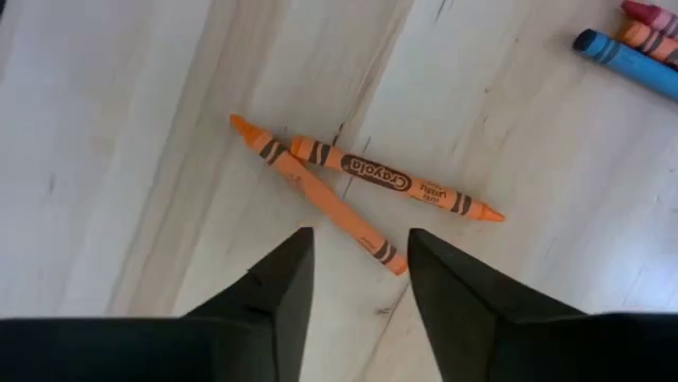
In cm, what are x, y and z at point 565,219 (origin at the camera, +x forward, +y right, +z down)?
(14.7, 9.9, 1.3)

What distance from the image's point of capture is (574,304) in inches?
6.02

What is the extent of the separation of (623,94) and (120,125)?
20.4cm

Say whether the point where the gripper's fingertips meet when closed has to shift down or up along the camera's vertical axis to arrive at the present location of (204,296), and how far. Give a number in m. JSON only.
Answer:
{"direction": "down", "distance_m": 0.027}

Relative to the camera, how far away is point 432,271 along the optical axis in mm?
87

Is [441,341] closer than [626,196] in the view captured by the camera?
Yes

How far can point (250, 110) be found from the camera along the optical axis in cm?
13.5

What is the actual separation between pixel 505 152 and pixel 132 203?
0.15 meters

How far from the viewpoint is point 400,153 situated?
0.460 ft

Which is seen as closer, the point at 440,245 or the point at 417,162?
the point at 440,245

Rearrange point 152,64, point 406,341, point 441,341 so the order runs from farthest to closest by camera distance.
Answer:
point 406,341 → point 152,64 → point 441,341

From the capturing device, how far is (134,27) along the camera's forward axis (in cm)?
12.9

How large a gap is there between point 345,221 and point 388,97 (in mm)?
52

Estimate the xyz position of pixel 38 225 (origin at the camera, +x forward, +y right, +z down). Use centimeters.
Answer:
(13.7, -11.9, 1.5)

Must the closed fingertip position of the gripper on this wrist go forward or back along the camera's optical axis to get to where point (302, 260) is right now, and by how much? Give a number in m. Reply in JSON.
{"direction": "back", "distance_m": 0.028}

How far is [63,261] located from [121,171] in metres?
0.04

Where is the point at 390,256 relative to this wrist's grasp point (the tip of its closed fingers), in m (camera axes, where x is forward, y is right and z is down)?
(0.032, 0.011, 0.009)

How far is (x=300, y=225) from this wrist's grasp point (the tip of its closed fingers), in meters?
0.04

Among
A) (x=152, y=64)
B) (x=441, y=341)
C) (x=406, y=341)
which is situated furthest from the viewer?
(x=406, y=341)

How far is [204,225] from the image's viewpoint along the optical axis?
5.52 inches

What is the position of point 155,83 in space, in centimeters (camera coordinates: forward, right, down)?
(13.2, -7.0, -4.0)

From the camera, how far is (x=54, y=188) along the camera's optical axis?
0.443 ft

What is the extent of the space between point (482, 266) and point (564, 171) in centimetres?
9.4

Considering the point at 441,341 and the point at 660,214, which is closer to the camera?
the point at 441,341

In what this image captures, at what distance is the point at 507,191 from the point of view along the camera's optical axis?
0.474ft

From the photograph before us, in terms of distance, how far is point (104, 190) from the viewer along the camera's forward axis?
13.6cm

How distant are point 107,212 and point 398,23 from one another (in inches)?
5.43
